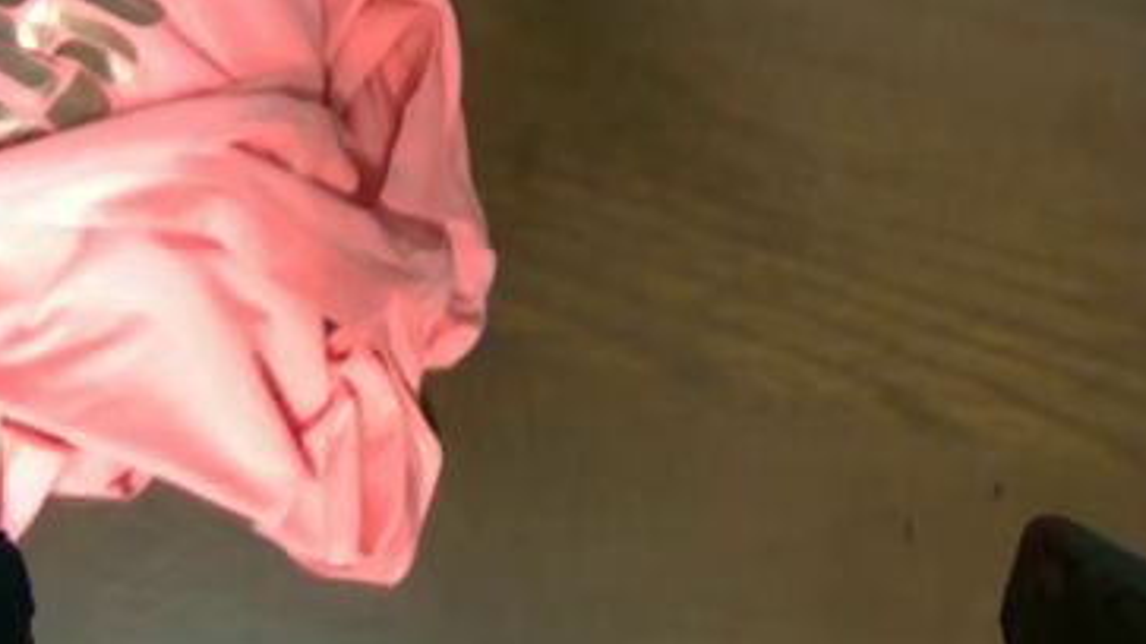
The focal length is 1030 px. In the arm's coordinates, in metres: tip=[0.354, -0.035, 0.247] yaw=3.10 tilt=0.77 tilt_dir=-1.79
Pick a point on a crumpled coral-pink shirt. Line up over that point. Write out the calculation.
Crumpled coral-pink shirt: at (20, 181)
Where the gripper would land: (362, 540)
Gap right in the image ≈ -0.107 m
Gap up in the image ≈ 0.102 m
Image right, in the arm's axes = (cos(yaw), sin(yaw)) = (cos(3.10), sin(3.10)) = (-0.999, 0.042)
Image up, in the arm's axes = (-sin(yaw), cos(yaw)) = (-0.042, -0.999)
Move = gap right × image right + gap up × image up = -0.107 × (-0.999, 0.042) + 0.102 × (-0.042, -0.999) = (0.103, -0.106) m
Target = tip + move = (0.354, -0.035) + (0.103, -0.106) = (0.457, -0.141) m
Length of the move = √(0.103² + (-0.106)²) = 0.148 m
Lined up already (within 0.02 m)? 0.148 ≥ 0.02, so no
